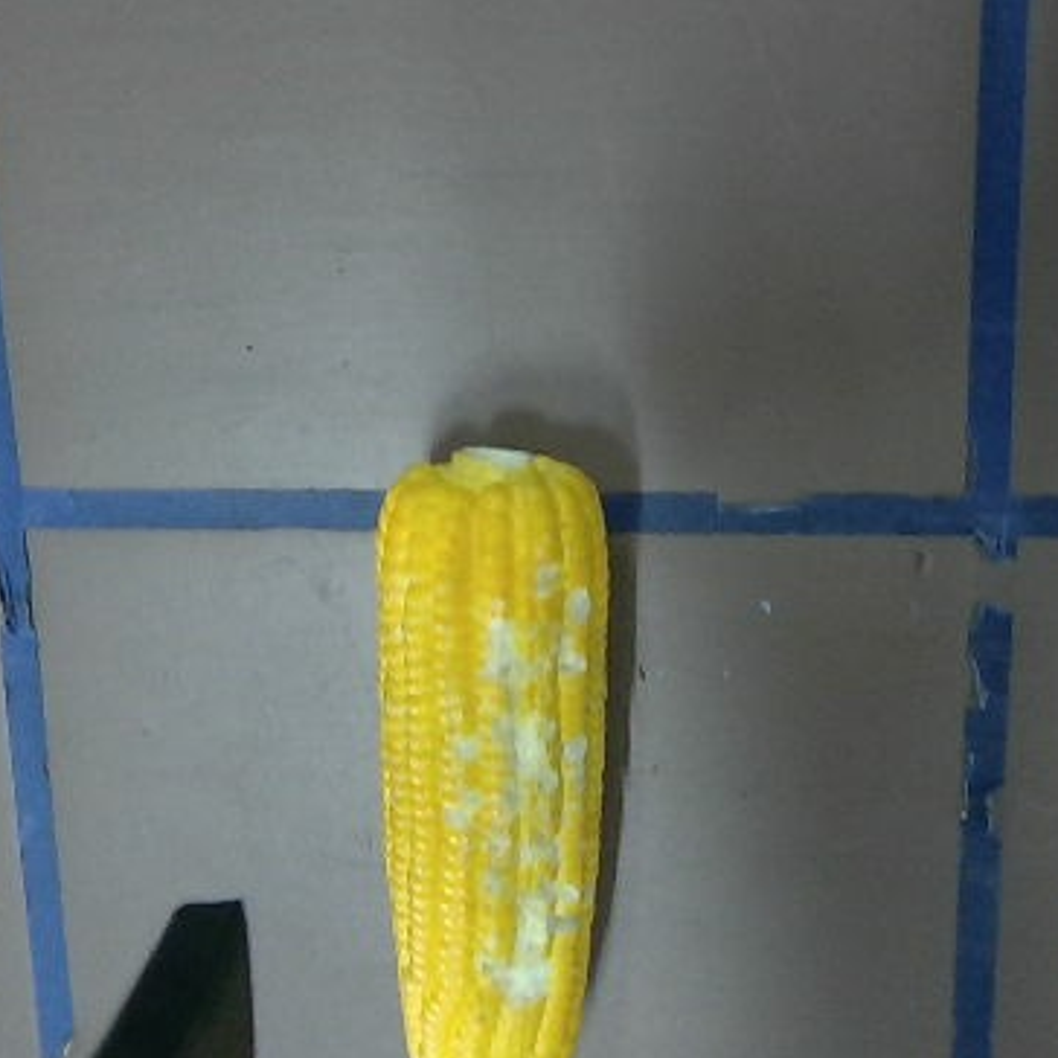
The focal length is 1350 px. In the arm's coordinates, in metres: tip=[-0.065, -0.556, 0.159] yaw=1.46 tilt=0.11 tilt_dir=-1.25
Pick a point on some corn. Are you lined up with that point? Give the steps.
Corn: at (489, 533)
Going straight down, the gripper lands at: (668, 577)
Error right in the image ~ -0.037 m
Error up in the image ~ 0.021 m
Image right, in the arm's axes = (cos(yaw), sin(yaw)) = (cos(1.46), sin(1.46)) = (0.111, 0.994)
Image up, in the arm's axes = (-sin(yaw), cos(yaw)) = (-0.994, 0.111)
Move = error right * image right + error up * image up = -0.037 * (0.111, 0.994) + 0.021 * (-0.994, 0.111) = (-0.025, -0.034) m
New position = tip + move = (-0.065, -0.556) + (-0.025, -0.034) = (-0.090, -0.590) m
Length of the move = sqrt((-0.025)**2 + (-0.034)**2) = 0.042 m
Lined up (within 0.02 m)? 0.042 >= 0.02, so no
